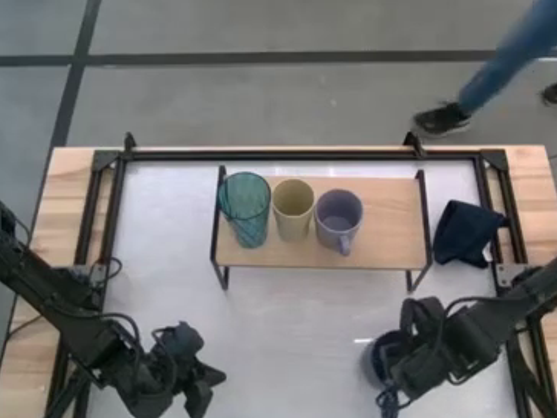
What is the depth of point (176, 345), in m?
0.79
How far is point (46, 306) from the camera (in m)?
0.68
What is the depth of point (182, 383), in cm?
79.1
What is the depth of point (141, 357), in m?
0.76
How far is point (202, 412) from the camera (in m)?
0.75
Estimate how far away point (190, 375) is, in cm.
79.5
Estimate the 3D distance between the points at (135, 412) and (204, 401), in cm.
11.0
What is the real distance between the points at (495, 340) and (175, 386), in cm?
48.9
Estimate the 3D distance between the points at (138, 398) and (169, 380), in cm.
10.5
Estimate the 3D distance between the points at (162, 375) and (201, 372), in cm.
6.6
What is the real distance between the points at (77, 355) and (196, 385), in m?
0.18
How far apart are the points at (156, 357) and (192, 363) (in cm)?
7.9
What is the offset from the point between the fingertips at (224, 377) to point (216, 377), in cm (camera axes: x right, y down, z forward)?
-1.0, -0.8, -2.4
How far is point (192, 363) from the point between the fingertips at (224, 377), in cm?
7.0
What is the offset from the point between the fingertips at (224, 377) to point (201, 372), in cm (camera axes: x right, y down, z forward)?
-3.0, -2.8, -6.5
